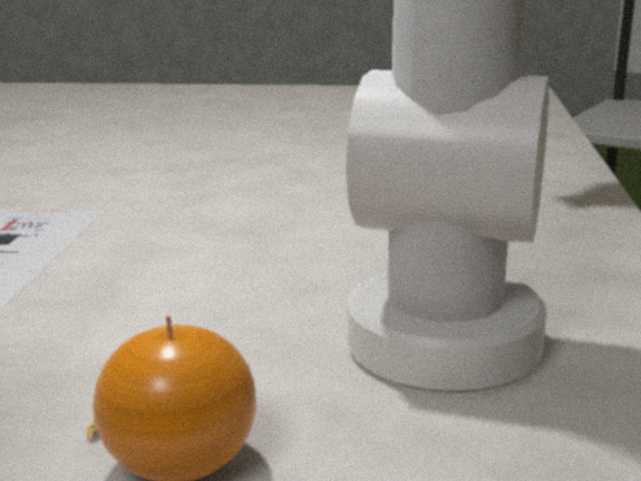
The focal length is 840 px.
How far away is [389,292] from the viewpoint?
53.2 centimetres

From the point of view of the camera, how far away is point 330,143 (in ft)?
3.53

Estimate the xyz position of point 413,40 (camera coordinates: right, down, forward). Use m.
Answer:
(0.051, -0.108, 0.458)

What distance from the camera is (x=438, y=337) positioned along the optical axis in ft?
1.58

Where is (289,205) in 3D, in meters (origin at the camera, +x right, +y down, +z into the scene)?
(-0.031, -0.035, 0.835)

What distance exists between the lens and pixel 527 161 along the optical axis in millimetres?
443

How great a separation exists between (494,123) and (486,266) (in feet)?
0.29

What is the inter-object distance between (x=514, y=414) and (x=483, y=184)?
0.427ft

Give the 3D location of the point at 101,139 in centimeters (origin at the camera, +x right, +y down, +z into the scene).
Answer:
(-28.8, -13.3, 111.6)

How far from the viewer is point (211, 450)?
1.275 ft

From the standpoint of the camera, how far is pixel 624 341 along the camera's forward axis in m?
0.55

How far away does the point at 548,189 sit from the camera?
87.0 centimetres

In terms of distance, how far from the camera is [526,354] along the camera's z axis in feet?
1.63

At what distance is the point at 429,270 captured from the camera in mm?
492
